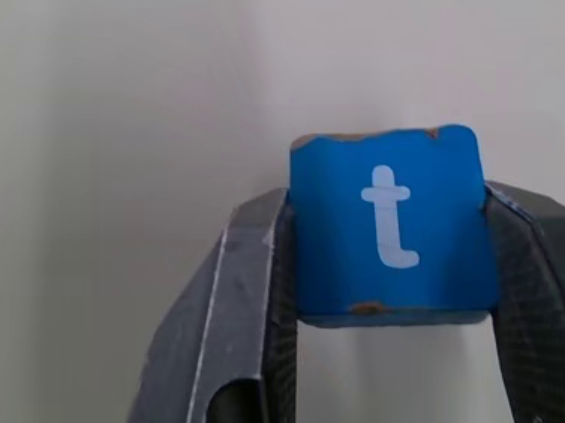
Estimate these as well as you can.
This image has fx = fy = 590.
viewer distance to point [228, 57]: 5.5in
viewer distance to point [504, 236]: 3.3in
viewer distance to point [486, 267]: 3.5in
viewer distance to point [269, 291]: 2.7in
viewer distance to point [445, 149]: 3.9in
